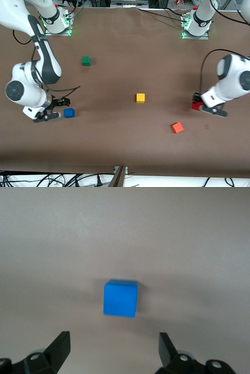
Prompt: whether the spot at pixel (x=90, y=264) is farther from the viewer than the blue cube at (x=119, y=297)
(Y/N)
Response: Y

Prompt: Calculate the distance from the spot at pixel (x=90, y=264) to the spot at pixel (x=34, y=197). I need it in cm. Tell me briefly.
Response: Somewhere around 14.2 cm.

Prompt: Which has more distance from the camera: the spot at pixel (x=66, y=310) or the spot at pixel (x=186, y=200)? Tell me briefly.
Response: The spot at pixel (x=66, y=310).

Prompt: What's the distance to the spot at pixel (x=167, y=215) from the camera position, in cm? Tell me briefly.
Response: Around 23.9 cm.

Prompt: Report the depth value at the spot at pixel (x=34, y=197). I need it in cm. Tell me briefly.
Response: Maybe 24.8 cm.

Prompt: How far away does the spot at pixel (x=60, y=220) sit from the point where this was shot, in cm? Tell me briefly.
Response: 25.2 cm, roughly.

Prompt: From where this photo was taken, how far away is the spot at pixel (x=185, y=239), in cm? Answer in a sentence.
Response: The spot at pixel (x=185, y=239) sits about 24.4 cm away.

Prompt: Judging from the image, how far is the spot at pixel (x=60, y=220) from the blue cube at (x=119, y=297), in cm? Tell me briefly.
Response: Around 16.6 cm, point to point.

